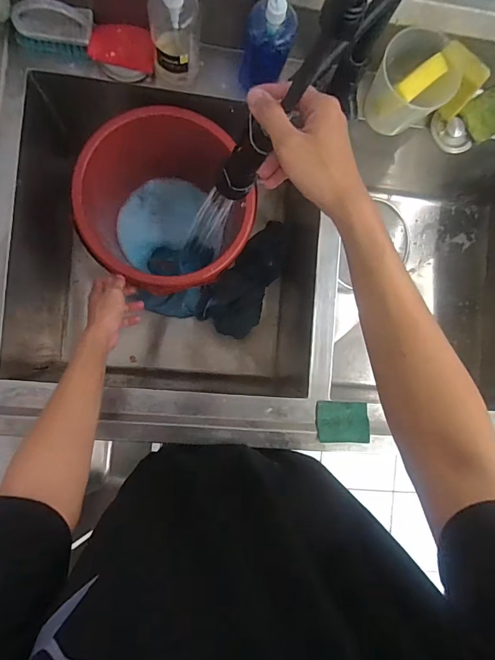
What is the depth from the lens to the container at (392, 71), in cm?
67.3
